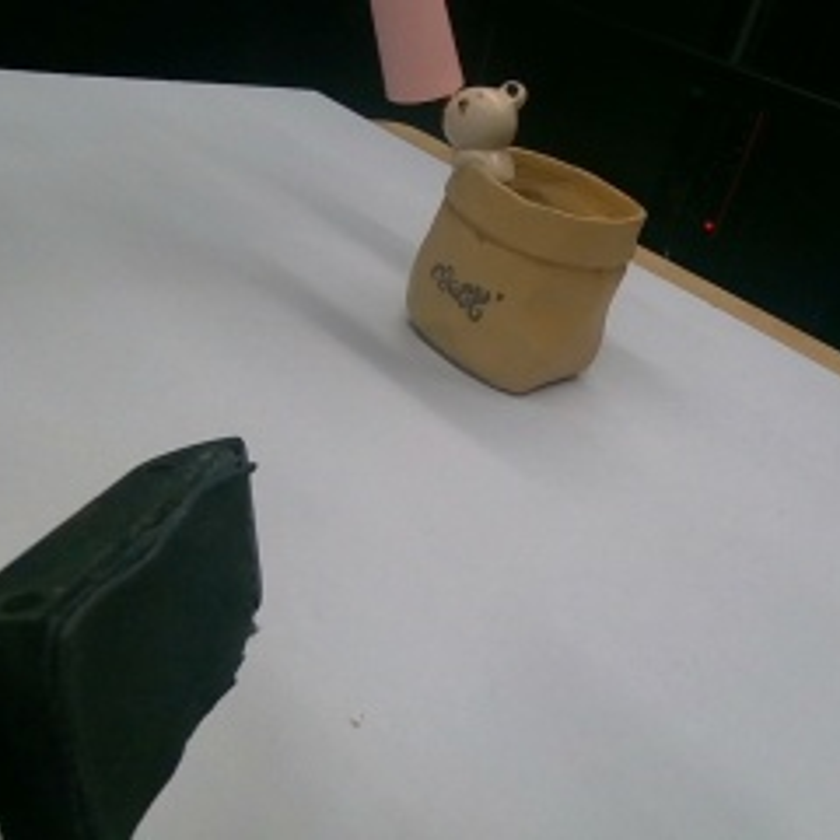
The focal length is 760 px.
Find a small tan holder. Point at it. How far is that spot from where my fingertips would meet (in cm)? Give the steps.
Where the fingertips would meet: pixel (590, 464), depth ≈ 11.2 cm
Small tan holder: pixel (530, 243), depth ≈ 27.2 cm
Ahead = object depth - fingertip depth = 27.2 - 11.2 = 16.0 cm
Right of the fingertips ≈ -0.9 cm
Down from the fingertips ≈ -6.9 cm
Straight-line distance = √(ahead² + right² + down²) = √(16.0² + (-0.9)² + (-6.9)²) = 17.4 cm
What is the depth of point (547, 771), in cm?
17.0
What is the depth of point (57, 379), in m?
0.238
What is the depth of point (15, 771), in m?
0.057
